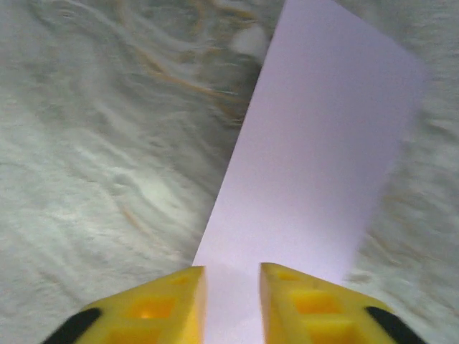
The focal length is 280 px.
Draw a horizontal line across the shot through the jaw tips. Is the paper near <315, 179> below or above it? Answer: Above.
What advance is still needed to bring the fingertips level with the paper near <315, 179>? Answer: Roughly 7.2 cm.
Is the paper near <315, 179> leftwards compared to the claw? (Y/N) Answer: N.
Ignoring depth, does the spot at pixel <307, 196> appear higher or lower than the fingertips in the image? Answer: Higher.
